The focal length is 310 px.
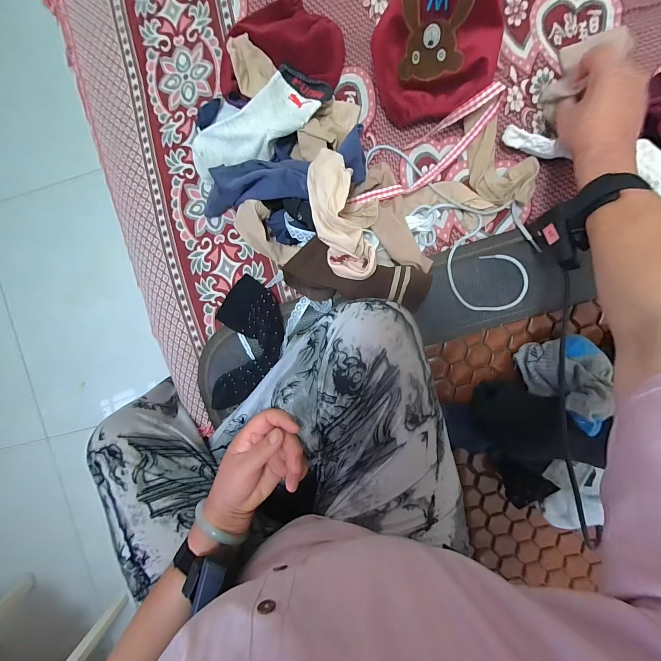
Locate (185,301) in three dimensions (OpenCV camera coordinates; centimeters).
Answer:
(-21.6, -4.3, 45.6)

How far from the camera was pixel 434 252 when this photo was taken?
42.3cm

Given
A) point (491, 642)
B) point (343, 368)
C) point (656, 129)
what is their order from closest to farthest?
point (491, 642) → point (343, 368) → point (656, 129)

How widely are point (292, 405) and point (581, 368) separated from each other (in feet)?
1.108

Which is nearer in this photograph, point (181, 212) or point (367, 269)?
point (367, 269)

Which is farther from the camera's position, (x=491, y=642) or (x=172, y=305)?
(x=172, y=305)

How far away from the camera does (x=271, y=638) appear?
7.35 inches

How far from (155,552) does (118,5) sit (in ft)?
2.428

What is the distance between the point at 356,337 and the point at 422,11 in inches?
15.15

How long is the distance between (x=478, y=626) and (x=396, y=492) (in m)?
0.169

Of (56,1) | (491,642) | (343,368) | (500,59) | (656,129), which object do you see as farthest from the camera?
(56,1)

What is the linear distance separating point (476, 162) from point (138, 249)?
1.632 ft

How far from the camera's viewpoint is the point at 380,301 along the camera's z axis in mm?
337

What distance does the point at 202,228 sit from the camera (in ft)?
1.464

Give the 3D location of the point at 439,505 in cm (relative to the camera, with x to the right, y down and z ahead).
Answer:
(12.2, 19.6, 34.4)

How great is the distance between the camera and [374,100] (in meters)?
0.419

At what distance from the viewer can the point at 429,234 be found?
417 millimetres

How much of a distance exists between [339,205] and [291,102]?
0.563 ft

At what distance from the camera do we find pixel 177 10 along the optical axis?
437 mm

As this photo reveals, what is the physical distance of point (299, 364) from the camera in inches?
14.05

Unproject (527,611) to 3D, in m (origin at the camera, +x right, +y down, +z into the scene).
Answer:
(0.106, 0.151, 0.164)

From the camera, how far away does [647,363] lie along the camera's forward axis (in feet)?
0.696

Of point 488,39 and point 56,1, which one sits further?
point 56,1
